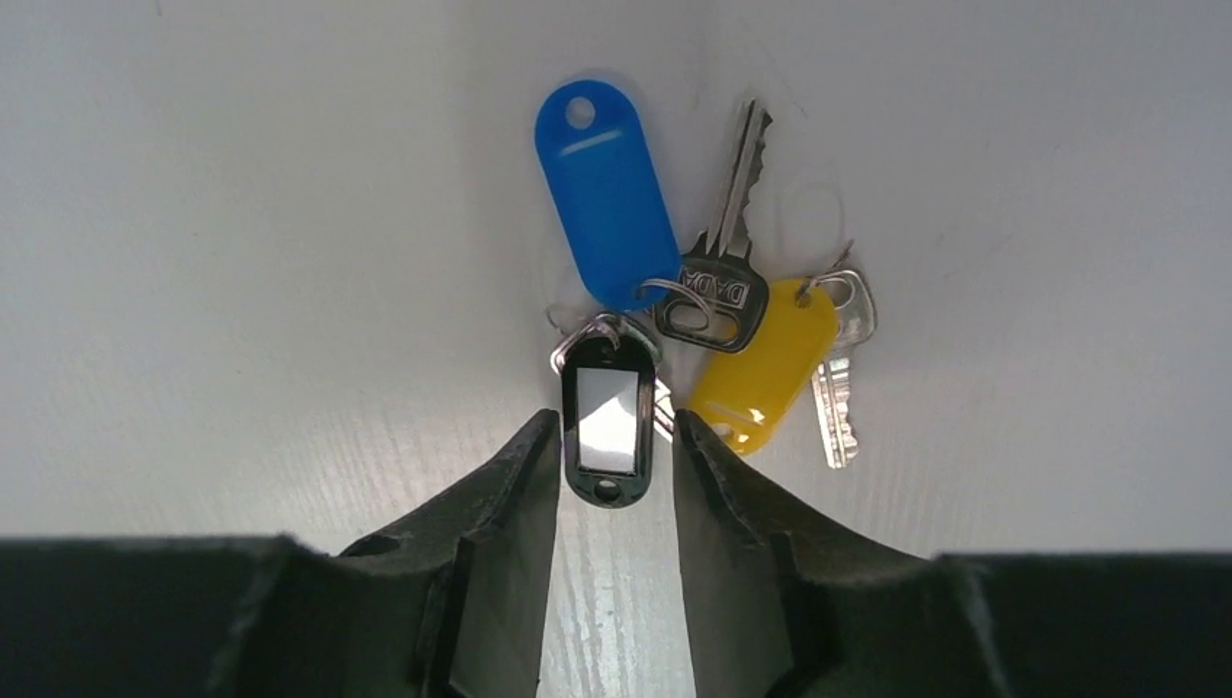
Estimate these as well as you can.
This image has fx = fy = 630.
I want to know how far the blue key at (x=596, y=163) is from the camera. (in cm) Answer in JSON.
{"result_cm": 12.9}

For this image, determine the depth of the yellow key at (x=750, y=384). (in cm) Answer in JSON.
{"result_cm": 14.6}

Give me the width of the blue key at (x=596, y=163), please. (in cm) Answer in JSON.
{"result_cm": 2.2}

Work out how long the blue key at (x=596, y=163) is. (in cm) Answer in JSON.
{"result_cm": 4.9}

